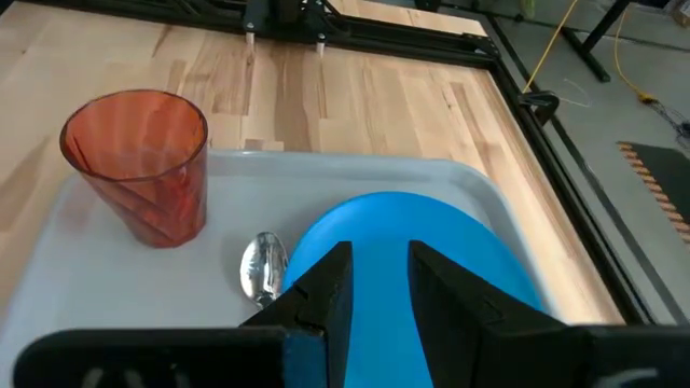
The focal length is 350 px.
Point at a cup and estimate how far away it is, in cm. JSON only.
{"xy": [137, 162], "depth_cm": 28.1}
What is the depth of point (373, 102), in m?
0.50
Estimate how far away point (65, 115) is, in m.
0.37
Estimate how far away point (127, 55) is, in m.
0.45
